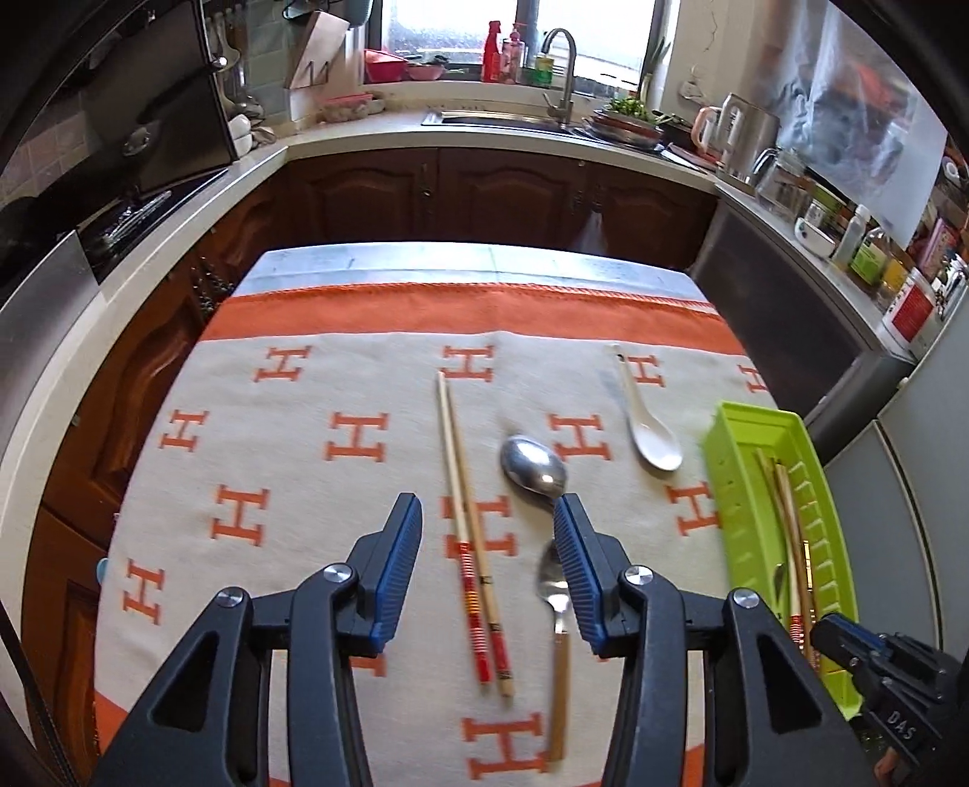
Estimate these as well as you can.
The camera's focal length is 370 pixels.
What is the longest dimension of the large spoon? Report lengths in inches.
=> Around 2.1 inches.
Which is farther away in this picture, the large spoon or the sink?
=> The sink.
